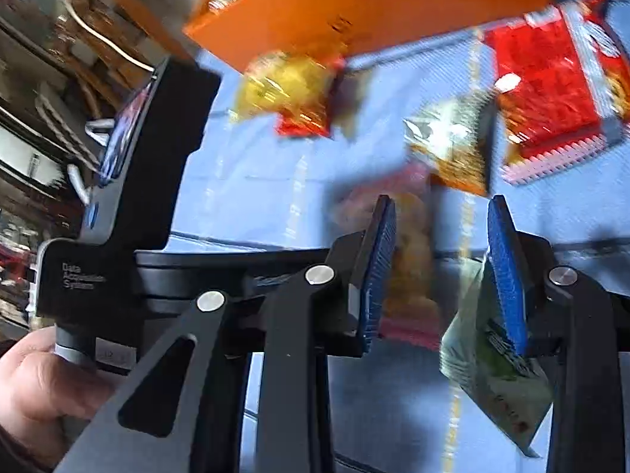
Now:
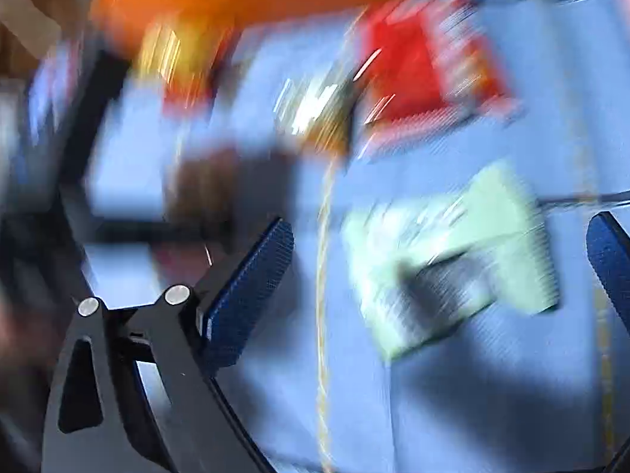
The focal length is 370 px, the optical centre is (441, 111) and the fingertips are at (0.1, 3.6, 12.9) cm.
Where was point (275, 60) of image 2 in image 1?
[396, 84]
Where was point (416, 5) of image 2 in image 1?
[544, 11]
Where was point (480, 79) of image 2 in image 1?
[623, 96]
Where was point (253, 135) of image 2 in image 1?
[379, 171]
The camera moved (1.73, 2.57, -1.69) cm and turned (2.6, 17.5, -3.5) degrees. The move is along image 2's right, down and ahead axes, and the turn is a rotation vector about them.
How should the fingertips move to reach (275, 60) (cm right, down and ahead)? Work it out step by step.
In image 1: (396, 84)
Lens distortion: too large to triangulate
Estimated depth ≈ 27.9 cm
Right of the camera ≈ -13.6 cm
Down from the camera ≈ -4.2 cm
From the fingertips = (right, down, depth) - fingertips = (-13.6, -4.2, 27.9) - (0.1, 3.6, 12.9) = (-13.7, -7.8, 15.0) cm
Would the fingertips close on that exact spot? no
